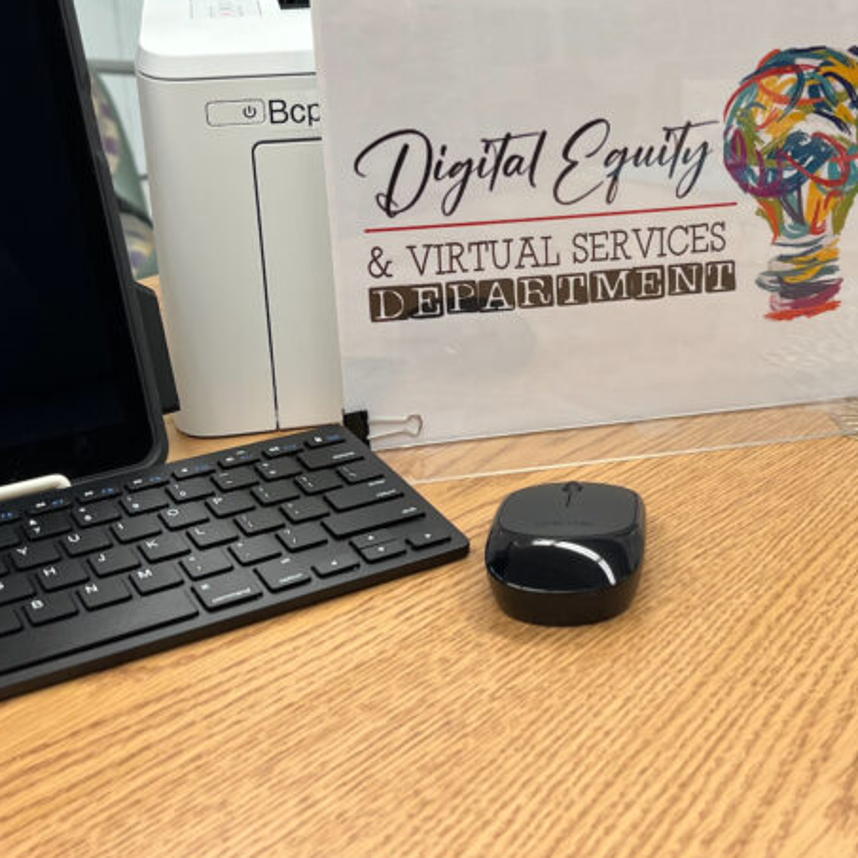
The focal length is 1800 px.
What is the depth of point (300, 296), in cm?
83.2
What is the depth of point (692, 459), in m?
0.823
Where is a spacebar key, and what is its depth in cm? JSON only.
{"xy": [57, 639], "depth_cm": 66.5}
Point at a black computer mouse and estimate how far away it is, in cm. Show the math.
Position in the image: (567, 552)
Edge pixels: (487, 580), (644, 523)
Apparent span = sqrt((644 - 487)^2 + (580 - 523)^2) = 167 px
Real span: about 6.5 cm
Depth = focal length * real span / apparent span = 1800 * 6.5 / 167 = 70.1 cm
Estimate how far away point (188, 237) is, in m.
0.809
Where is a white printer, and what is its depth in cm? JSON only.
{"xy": [260, 167], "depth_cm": 80.8}
